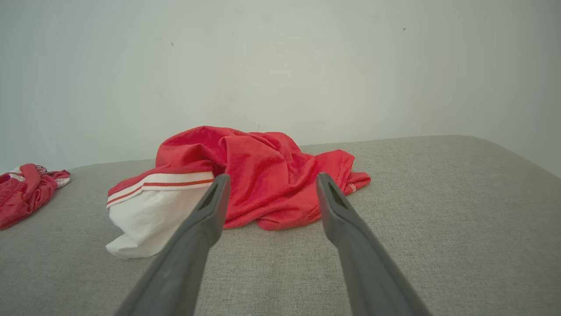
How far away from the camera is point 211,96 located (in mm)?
615

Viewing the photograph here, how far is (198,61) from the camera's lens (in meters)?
0.575

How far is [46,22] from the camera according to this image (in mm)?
560

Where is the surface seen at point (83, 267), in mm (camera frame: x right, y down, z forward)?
(-220, 125, 234)

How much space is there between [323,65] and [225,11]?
27.4cm

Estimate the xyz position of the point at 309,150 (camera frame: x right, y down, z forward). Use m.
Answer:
(0.062, -0.013, 0.439)

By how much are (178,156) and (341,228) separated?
21.6cm

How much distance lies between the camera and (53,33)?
1.879ft

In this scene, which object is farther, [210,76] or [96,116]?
[96,116]

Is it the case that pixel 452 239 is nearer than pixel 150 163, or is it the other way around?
pixel 452 239

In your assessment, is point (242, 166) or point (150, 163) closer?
point (242, 166)

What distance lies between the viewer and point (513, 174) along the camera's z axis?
295mm

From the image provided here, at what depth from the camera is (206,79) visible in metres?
0.594

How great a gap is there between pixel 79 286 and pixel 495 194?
1.616ft

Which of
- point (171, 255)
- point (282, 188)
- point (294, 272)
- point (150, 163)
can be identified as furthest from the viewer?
point (150, 163)

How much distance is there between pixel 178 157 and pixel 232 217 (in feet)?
0.302

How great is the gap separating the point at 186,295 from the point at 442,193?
31.5cm

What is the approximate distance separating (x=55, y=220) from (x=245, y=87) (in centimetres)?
47.6

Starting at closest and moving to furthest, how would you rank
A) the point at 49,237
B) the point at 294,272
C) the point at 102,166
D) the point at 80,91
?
the point at 294,272 < the point at 49,237 < the point at 102,166 < the point at 80,91

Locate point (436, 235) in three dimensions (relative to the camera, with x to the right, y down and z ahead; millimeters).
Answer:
(161, 80, 215)

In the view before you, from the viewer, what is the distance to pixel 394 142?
0.429 metres

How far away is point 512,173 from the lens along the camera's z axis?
0.299 metres

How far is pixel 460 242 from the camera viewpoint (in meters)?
0.206
